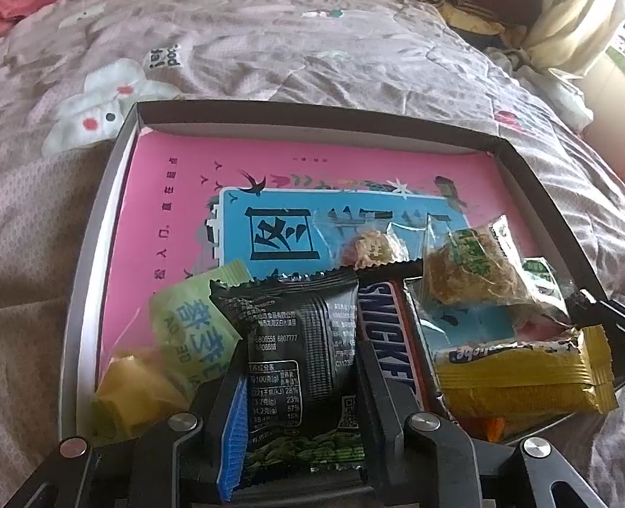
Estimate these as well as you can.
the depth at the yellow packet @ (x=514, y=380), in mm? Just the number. 128
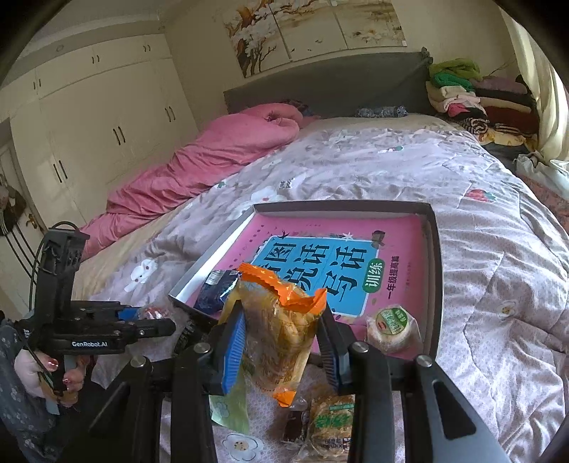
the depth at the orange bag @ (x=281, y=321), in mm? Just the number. 101
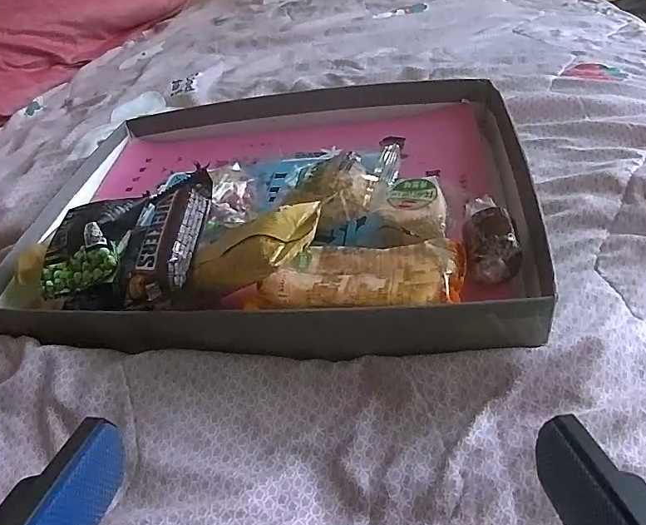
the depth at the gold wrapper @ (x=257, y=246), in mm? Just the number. 191
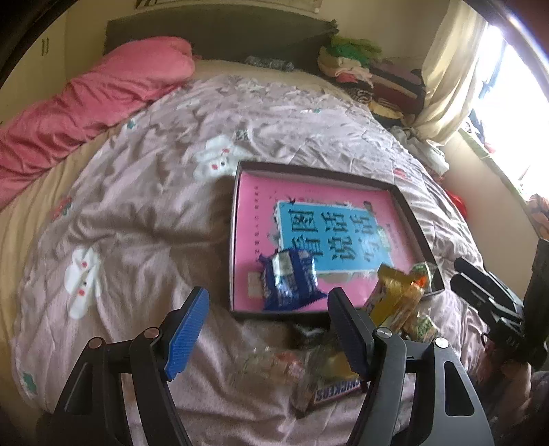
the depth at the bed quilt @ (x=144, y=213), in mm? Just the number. 229
